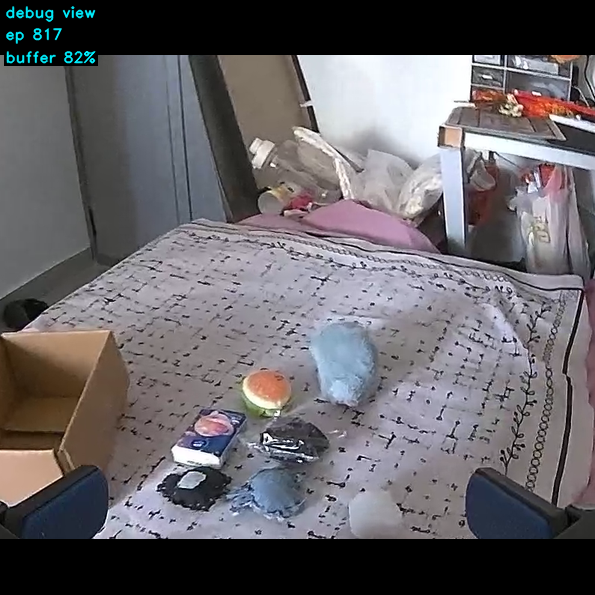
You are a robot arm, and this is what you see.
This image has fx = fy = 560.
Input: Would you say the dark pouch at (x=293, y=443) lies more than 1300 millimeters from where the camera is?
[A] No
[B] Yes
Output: [A]
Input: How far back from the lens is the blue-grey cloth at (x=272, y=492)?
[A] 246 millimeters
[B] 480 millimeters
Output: [B]
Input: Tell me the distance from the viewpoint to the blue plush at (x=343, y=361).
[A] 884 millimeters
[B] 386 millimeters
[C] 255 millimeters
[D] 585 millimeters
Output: [D]
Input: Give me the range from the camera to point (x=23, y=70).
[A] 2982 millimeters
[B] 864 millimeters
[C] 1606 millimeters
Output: [C]
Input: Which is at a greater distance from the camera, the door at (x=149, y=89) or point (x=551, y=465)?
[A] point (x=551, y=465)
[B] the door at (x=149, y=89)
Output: [B]
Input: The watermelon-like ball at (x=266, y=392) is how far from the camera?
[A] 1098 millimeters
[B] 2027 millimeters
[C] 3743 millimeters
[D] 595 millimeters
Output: [D]
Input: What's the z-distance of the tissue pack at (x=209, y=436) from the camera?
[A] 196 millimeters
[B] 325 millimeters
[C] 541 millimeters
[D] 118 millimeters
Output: [C]
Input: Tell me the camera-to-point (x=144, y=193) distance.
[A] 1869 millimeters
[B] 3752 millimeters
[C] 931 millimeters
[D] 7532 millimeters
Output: [A]
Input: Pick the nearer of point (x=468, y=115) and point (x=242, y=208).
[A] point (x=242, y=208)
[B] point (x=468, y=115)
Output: [B]
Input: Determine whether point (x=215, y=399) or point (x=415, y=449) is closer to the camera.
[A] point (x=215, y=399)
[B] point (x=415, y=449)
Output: [B]
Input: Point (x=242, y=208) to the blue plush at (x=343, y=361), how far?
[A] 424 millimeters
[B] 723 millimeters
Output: [B]
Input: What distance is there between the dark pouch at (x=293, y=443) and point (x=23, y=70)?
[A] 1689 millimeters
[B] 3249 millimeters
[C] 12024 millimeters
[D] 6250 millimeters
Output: [A]
